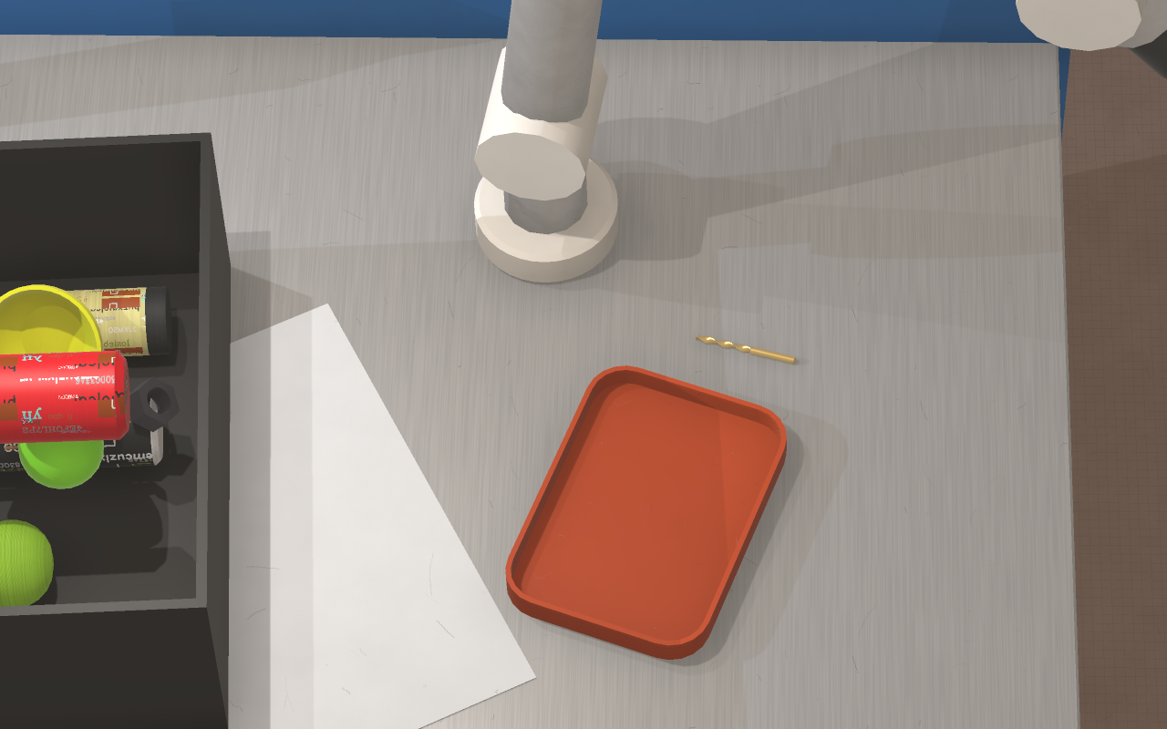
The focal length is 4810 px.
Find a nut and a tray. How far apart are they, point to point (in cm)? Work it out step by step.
Nut: at (160, 399), depth: about 348.6 cm
Tray: at (646, 512), depth: about 349.1 cm
Offset across the image: about 36.2 cm
Depth offset = 349.1 - 348.6 = 0.5 cm
Straight-line distance = sqrt(offset across the image^2 + depth offset^2) = sqrt(36.2^2 + 0.5^2) = 36.2 cm
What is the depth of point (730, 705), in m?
3.404
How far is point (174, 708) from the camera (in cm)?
337.4
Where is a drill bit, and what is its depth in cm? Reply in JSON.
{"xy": [749, 349], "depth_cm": 356.5}
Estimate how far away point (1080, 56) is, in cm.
447.8
